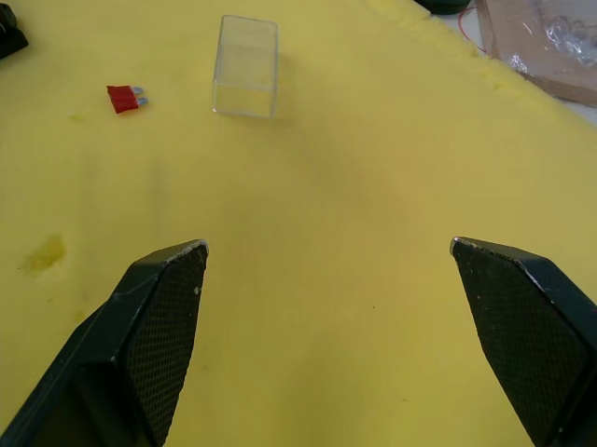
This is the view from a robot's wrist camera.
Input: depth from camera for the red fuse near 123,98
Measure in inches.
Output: ~8 in
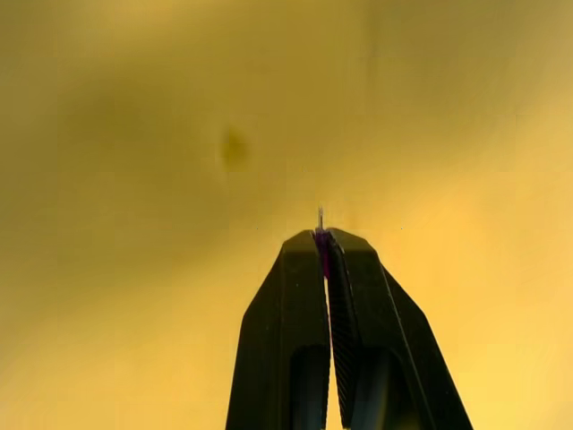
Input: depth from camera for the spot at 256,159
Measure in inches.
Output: ~5 in
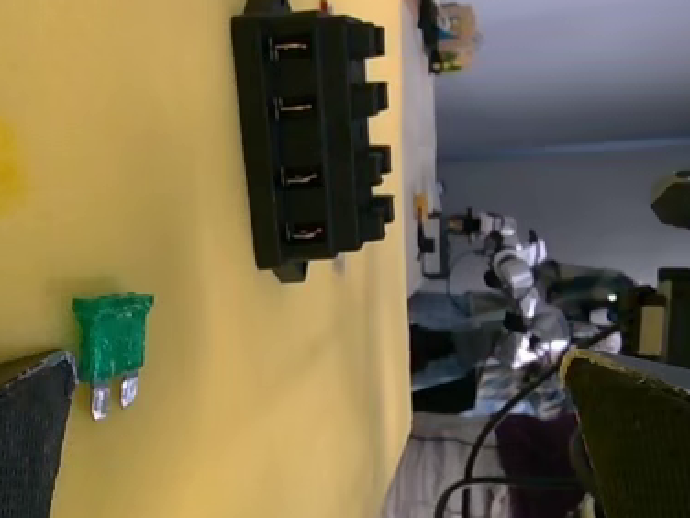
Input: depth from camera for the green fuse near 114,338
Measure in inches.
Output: ~4 in
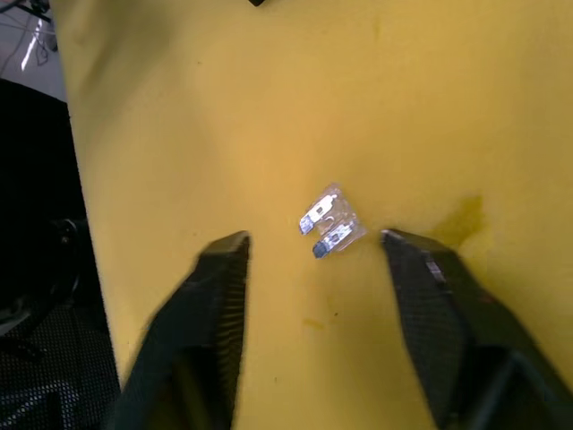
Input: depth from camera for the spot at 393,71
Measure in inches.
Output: ~4 in
